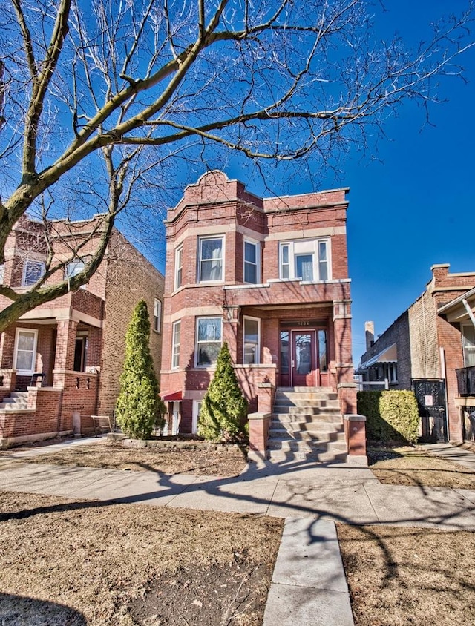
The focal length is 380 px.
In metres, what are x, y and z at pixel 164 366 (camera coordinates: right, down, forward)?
(-2.77, 2.04, 14.30)

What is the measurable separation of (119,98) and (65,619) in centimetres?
519

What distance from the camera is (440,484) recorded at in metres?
6.52

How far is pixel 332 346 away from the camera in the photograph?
43.1ft

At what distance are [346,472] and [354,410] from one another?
2237 mm

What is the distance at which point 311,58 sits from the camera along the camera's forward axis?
5.03 metres

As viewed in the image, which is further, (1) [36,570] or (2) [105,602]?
(1) [36,570]

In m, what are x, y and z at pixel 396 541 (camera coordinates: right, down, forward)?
(1.72, 2.46, 4.08)

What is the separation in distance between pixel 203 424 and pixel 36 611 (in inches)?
303

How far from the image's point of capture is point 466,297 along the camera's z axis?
1124 cm

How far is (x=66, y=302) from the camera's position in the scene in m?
13.3

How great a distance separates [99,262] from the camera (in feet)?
21.7

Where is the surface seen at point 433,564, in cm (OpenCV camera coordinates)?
(182, 234, 351)

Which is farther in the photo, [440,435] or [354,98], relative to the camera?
[440,435]

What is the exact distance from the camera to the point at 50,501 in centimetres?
545

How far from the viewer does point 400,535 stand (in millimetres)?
4234

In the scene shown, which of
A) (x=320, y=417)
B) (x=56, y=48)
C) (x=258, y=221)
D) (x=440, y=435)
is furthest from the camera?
(x=258, y=221)

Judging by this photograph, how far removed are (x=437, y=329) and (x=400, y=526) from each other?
401 inches

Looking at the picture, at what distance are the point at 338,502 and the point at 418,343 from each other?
1187 centimetres

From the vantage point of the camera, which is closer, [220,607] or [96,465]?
[220,607]

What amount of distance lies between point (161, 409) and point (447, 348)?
9.72m

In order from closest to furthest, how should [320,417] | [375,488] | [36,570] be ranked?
1. [36,570]
2. [375,488]
3. [320,417]

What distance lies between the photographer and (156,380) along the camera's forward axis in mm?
11219
